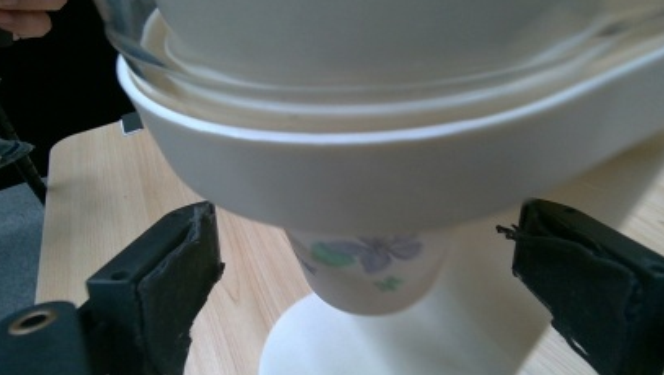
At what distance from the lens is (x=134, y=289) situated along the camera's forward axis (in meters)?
0.061

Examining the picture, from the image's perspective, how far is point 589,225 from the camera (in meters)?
0.079

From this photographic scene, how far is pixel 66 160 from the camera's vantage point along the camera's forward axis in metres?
0.383

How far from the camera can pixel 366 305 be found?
4.40 inches

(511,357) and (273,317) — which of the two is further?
(273,317)

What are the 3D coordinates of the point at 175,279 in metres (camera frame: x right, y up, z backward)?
(-0.032, -0.019, -0.072)

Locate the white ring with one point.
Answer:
(384, 180)

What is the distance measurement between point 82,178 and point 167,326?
0.363m

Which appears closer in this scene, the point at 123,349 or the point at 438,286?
the point at 123,349

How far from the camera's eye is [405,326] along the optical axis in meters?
0.203

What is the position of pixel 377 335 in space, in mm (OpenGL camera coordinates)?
(26, -85, -203)

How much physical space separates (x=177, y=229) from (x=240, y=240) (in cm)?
20.3

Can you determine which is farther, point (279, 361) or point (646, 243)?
point (646, 243)

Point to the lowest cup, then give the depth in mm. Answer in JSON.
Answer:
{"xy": [367, 271], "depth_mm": 98}

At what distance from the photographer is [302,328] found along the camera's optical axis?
21.0 cm

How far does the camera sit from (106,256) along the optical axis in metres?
0.277

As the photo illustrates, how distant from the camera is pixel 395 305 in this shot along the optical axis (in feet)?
0.373

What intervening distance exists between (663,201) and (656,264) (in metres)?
0.287

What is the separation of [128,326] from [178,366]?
17mm
